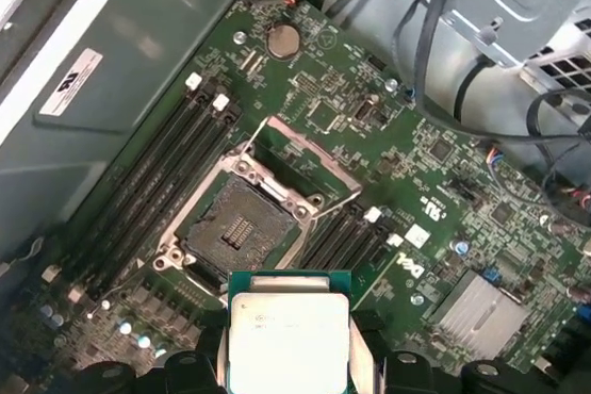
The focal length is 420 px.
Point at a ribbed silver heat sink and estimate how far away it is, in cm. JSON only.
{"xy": [479, 305], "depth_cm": 26.9}
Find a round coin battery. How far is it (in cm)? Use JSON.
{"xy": [282, 38], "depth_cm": 26.4}
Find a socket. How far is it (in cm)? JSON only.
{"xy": [240, 230], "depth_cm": 27.3}
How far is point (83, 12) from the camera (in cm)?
12.1
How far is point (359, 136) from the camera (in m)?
0.27
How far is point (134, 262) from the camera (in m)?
0.28
